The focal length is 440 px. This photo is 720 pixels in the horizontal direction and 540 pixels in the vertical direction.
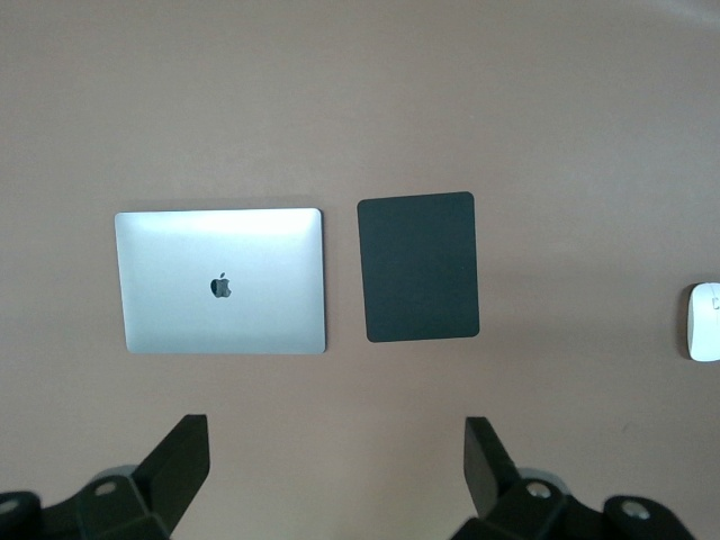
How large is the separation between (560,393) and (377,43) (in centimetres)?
56.5

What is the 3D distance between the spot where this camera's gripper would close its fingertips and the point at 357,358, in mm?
491

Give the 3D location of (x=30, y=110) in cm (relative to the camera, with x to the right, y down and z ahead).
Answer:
(-48.4, -23.9, 62.9)

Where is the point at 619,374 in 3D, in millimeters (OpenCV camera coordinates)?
(376, 146, 636)

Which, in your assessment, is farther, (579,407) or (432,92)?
(579,407)

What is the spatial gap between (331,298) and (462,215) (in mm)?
223

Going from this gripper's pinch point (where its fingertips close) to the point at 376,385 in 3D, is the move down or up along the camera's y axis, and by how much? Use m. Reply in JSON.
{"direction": "down", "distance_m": 0.104}

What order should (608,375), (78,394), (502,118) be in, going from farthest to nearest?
(78,394)
(608,375)
(502,118)

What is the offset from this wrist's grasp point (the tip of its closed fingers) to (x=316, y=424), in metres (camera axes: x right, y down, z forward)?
(-0.062, 0.168, 0.504)

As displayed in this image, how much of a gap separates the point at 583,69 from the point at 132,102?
24.81 inches

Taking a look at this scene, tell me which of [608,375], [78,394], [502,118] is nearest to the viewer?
[502,118]

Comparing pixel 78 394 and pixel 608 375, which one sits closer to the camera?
pixel 608 375

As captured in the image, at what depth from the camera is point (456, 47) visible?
588 mm

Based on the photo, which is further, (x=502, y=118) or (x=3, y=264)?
(x=3, y=264)

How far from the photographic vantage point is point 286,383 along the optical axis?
66.2 cm

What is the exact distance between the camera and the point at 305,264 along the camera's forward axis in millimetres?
627

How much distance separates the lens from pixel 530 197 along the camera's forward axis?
609 millimetres

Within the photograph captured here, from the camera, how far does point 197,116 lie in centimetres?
61.8

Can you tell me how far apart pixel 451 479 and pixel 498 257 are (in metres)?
0.350

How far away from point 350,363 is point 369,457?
0.500 ft

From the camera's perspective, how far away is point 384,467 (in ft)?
2.207

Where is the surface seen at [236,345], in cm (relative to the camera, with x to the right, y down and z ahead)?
(-18.9, 10.6, 65.1)

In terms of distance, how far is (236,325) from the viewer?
64.6cm

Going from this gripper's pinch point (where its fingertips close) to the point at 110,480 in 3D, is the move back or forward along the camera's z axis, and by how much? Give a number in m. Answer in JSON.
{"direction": "back", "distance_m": 0.059}

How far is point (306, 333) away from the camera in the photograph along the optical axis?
642 millimetres

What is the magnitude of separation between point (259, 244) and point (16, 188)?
0.378m

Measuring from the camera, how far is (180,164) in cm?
62.8
